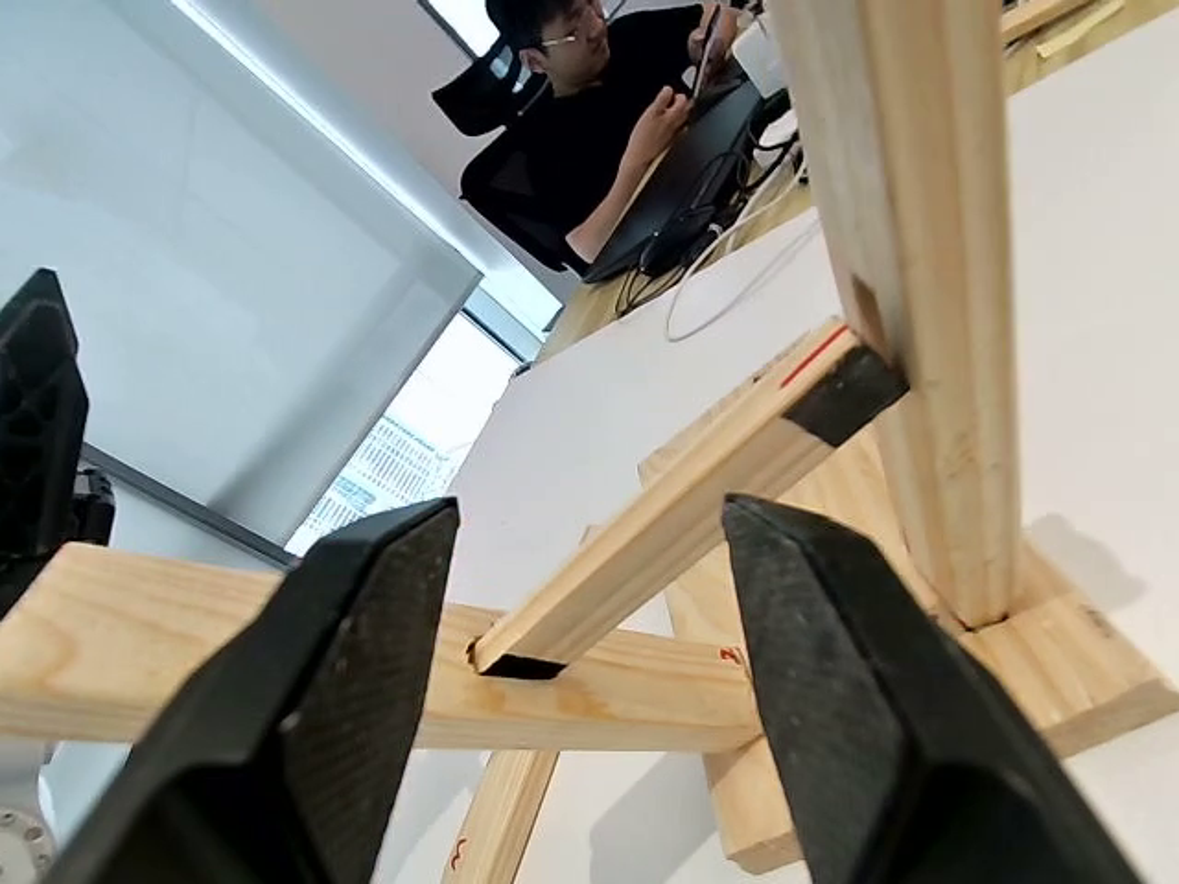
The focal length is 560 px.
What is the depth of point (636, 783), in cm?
25.9
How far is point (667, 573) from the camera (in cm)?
14.1
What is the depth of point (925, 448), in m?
0.129
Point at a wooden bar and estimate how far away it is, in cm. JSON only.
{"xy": [833, 385], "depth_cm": 11.0}
